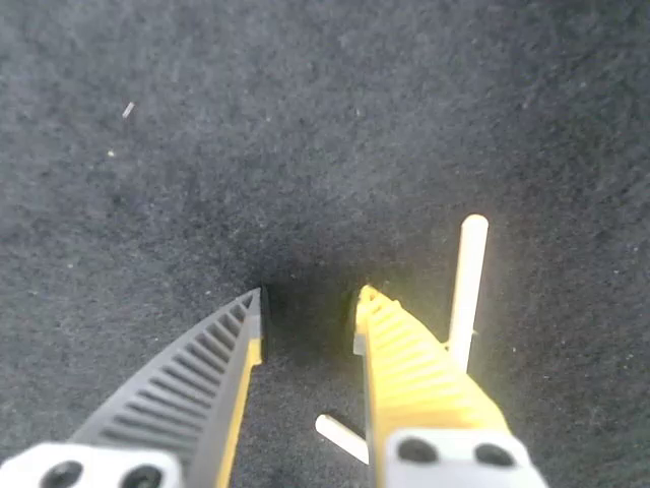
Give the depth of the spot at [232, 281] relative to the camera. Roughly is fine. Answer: 11 centimeters.
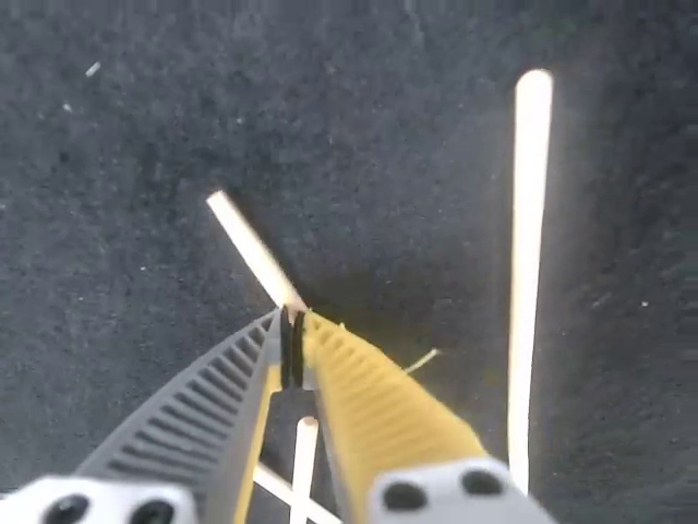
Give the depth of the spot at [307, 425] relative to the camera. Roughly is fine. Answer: 15 centimeters.
